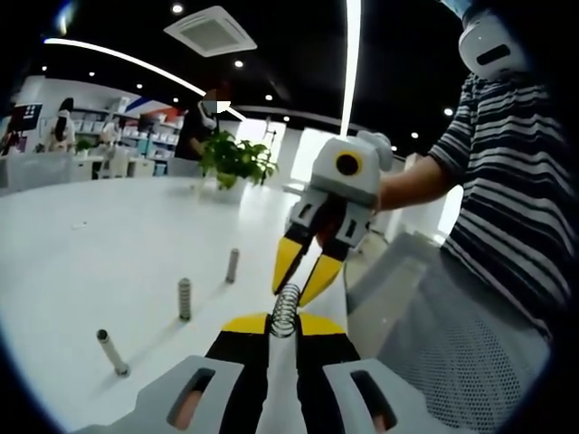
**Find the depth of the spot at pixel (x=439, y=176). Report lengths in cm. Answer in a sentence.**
Looking through the camera, the spot at pixel (x=439, y=176) is about 28.8cm away.

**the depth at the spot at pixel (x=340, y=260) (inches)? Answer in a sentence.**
The distance from the camera to the spot at pixel (x=340, y=260) is 6.2in.

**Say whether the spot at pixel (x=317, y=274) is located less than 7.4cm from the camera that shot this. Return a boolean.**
false

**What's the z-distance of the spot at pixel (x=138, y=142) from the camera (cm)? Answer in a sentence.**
The distance between the lens and the spot at pixel (x=138, y=142) is 276.6cm.

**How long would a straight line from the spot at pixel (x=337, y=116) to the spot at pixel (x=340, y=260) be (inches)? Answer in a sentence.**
The estimated distance from the spot at pixel (x=340, y=260) to the spot at pixel (x=337, y=116) is 194.1in.

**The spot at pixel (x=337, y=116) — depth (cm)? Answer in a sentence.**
Seen from the camera, the spot at pixel (x=337, y=116) lies at a depth of 408.5cm.

